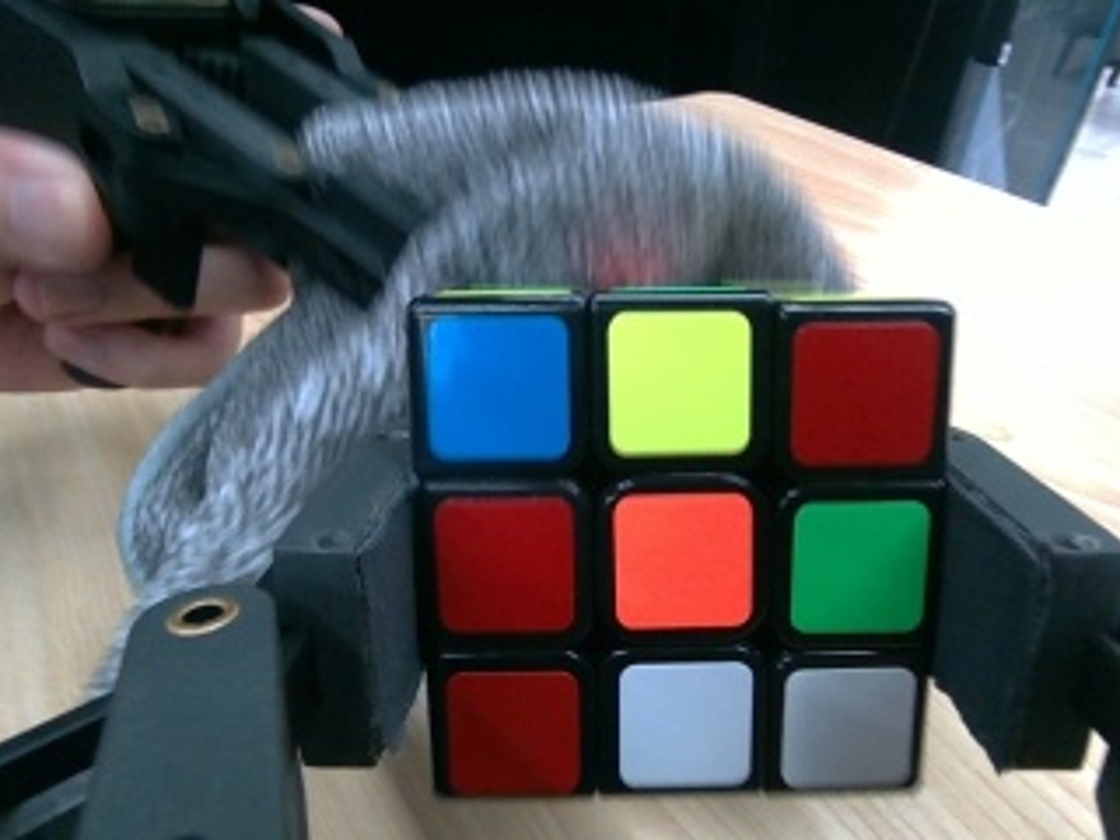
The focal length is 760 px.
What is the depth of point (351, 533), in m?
0.070
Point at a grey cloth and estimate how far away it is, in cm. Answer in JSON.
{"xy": [579, 190], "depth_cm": 12.9}
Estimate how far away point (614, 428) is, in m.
0.081
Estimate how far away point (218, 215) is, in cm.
13.5
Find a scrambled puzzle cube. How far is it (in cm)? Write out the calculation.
Location: (680, 439)
Edges: (417, 543), (938, 537)
Apparent size = √((938 − 417)² + (543 − 537)²) = 521 px
Real size ≈ 5.8 cm
Distance from the camera = focal length × real size ÷ apparent size = 760 × 5.8 ÷ 521 = 8.5 cm
